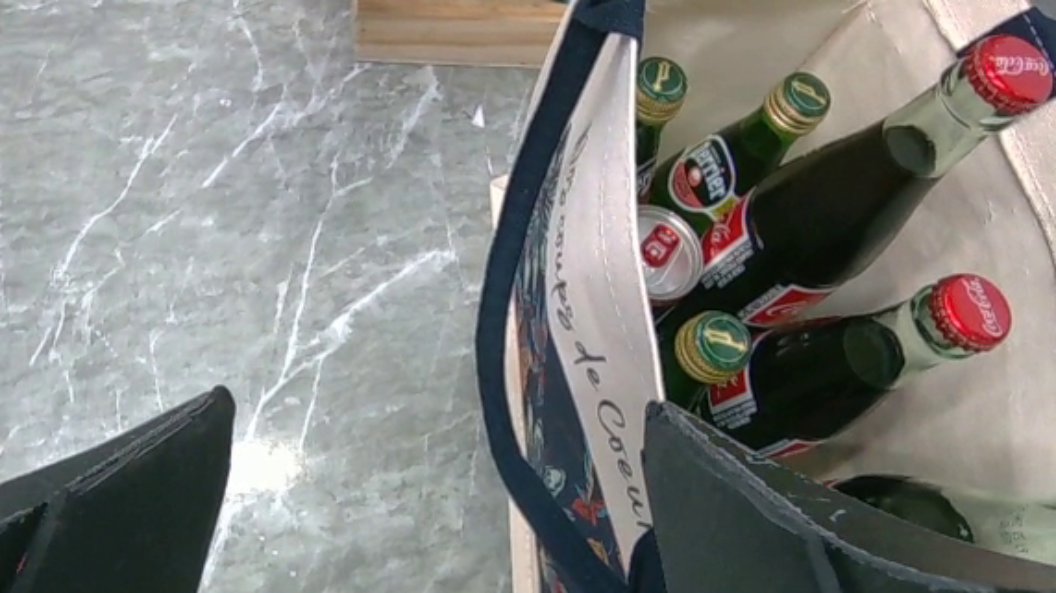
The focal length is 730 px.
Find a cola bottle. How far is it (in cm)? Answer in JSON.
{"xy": [814, 375], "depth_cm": 30.3}
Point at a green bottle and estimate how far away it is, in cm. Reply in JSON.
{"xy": [712, 344], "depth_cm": 28.5}
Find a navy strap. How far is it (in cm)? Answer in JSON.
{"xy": [609, 6], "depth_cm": 24.5}
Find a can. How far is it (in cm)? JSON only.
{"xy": [672, 246], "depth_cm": 36.1}
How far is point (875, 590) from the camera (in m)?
0.07
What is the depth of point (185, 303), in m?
0.44
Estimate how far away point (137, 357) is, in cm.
42.7
